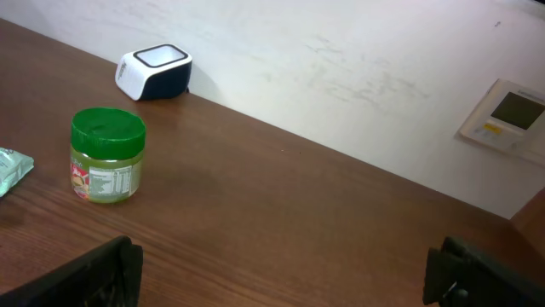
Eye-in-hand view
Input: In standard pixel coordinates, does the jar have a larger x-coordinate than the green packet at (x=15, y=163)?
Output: Yes.
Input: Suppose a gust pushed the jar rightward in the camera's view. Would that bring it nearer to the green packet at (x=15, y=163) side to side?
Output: No.
